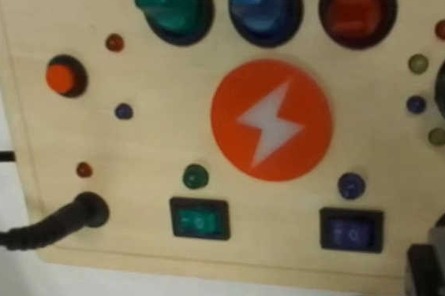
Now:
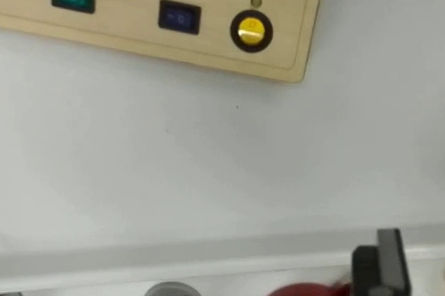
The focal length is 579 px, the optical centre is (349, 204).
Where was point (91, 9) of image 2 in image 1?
[224, 234]
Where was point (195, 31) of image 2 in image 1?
[376, 248]
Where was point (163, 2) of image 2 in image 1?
[325, 212]
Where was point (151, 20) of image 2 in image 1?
[310, 240]
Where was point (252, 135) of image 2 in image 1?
out of view
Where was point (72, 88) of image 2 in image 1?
out of view
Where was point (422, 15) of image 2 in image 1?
out of view
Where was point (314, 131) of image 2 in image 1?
out of view
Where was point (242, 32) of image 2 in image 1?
out of view
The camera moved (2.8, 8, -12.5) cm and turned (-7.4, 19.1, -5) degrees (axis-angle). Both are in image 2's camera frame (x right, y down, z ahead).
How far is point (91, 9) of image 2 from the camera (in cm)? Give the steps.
In image 1: (224, 234)
Lens distortion: small
With the camera's turn undone = (224, 234) rotated by (7.4, -19.1, 5) degrees = (-3, 135)
Disparity in y = 135 - 9 = 126 px
Pixels from centre = 135 - 204 = -69 px
Depth = (focal length × move down - pixels from centre × move ahead) / disparity = (579 × 8 - (-69) × (-12.5)) / 126 = (4632 - 862.5) / 126 = 3769.5 / 126 = 29.9 cm
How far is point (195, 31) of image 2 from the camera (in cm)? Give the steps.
In image 1: (376, 248)
Lens distortion: small
With the camera's turn undone = (376, 248) rotated by (7.4, -19.1, 5) degrees = (178, 166)
Disparity in y = 166 - 31 = 135 px
Pixels from centre = 166 - 204 = -38 px
Depth = (focal length × move down - pixels from centre × move ahead) / disparity = (579 × 8 - (-38) × (-12.5)) / 135 = (4632 - 475) / 135 = 4157 / 135 = 30.8 cm
